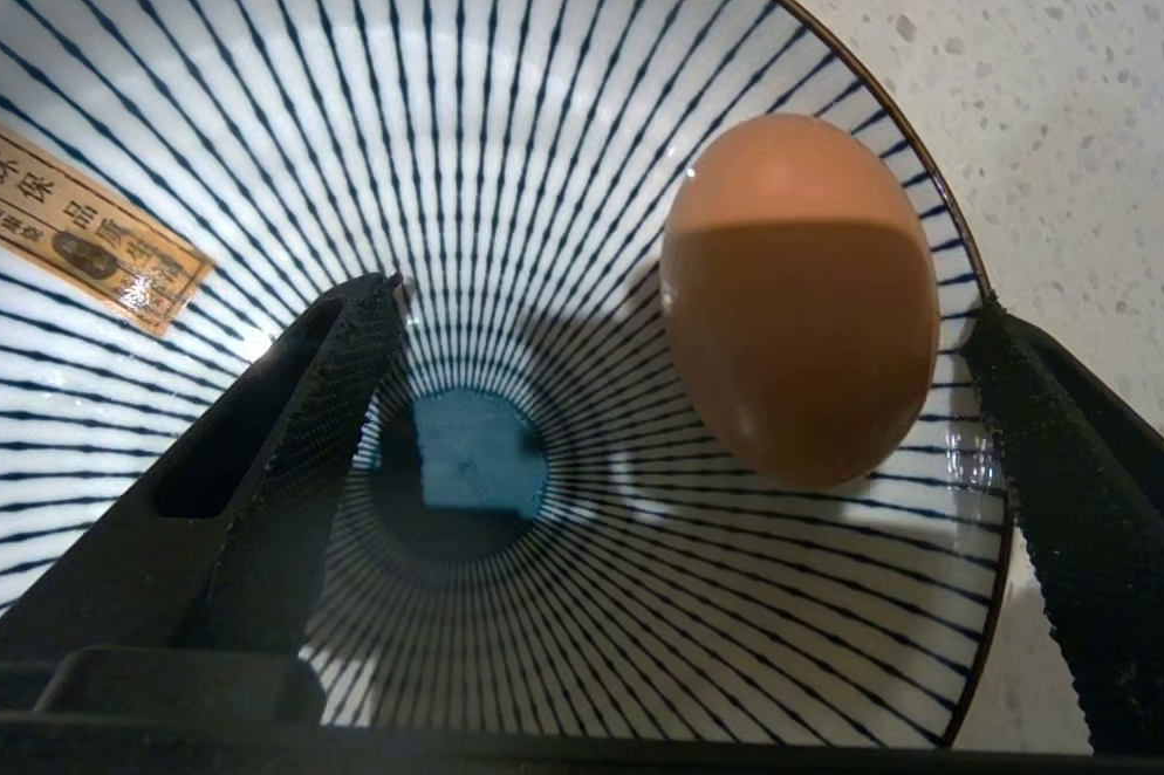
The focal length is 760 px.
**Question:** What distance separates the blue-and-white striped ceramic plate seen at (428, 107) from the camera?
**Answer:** 12.4 centimeters

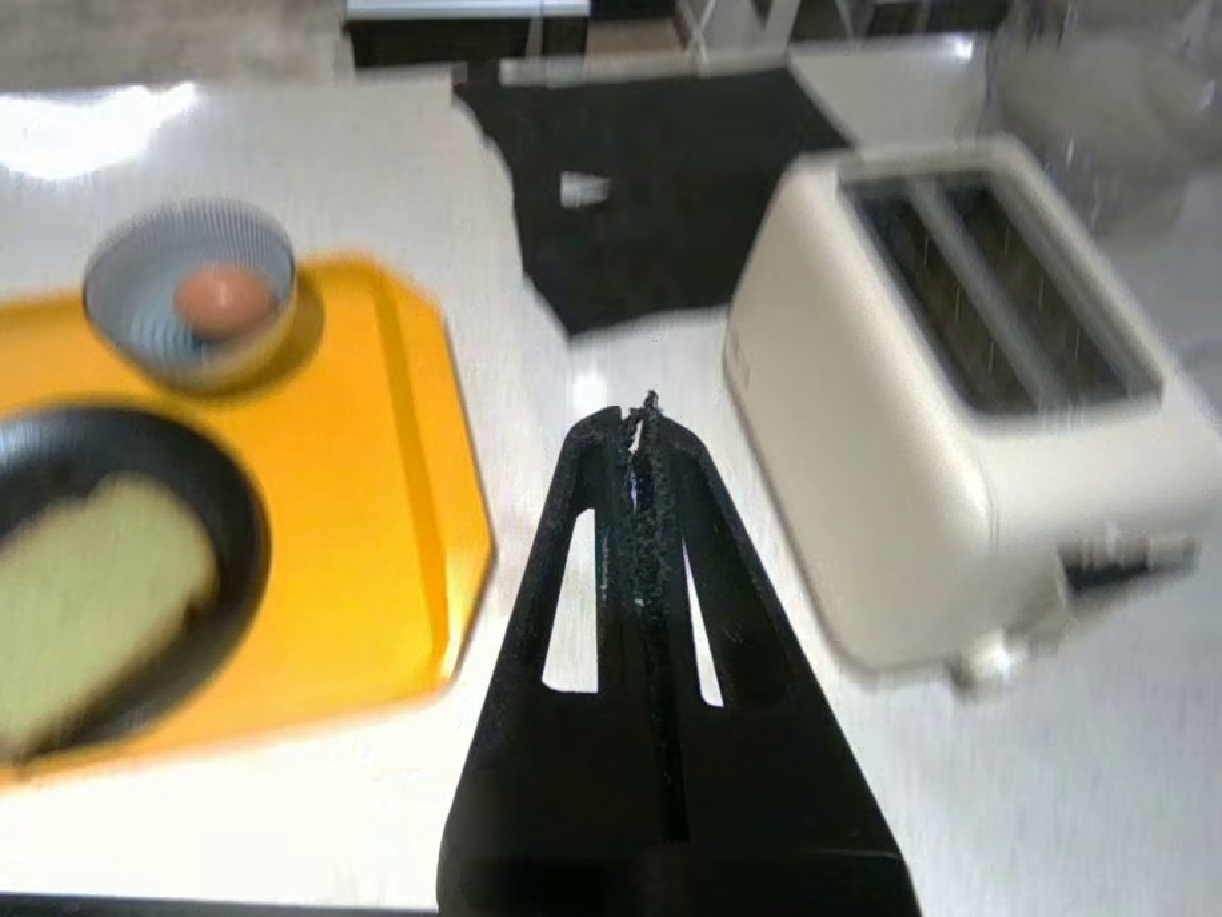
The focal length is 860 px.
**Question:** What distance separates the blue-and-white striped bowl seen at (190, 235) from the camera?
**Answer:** 50.1 centimeters

